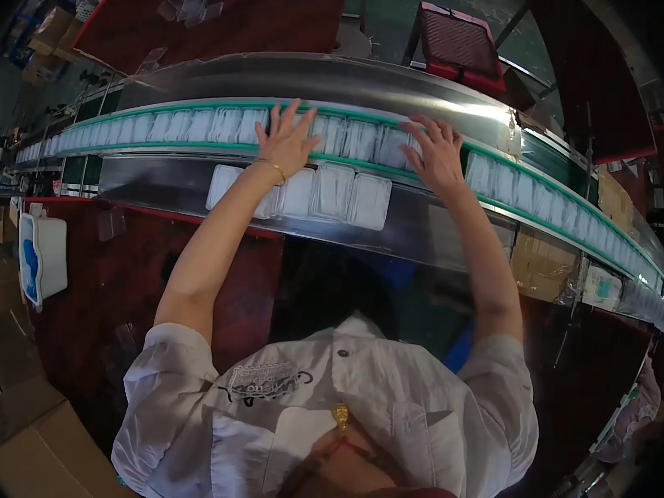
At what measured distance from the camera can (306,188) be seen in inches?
15.67

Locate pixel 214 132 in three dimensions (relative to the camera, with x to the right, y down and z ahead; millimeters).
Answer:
(-228, -236, 429)

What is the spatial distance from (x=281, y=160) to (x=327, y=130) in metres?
0.138

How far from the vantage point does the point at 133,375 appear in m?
0.163

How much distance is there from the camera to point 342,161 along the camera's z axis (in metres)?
0.416

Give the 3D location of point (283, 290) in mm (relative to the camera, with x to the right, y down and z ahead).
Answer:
(-236, 202, 1212)

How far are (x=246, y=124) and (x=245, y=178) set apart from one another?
18.2 centimetres

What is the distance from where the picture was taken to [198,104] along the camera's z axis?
42.3 cm

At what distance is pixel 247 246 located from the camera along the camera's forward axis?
20.10 inches

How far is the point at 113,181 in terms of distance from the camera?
18.50 inches

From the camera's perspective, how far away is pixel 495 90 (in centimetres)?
58.5

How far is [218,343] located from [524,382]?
23.12 inches

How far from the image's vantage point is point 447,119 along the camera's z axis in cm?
42.2

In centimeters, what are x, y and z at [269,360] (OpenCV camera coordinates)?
(-6.5, 11.9, 24.7)

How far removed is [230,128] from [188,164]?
12.1 centimetres

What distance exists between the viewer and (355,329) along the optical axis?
0.443 metres

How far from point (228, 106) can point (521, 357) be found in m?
0.618

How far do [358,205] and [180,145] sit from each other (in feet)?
1.281
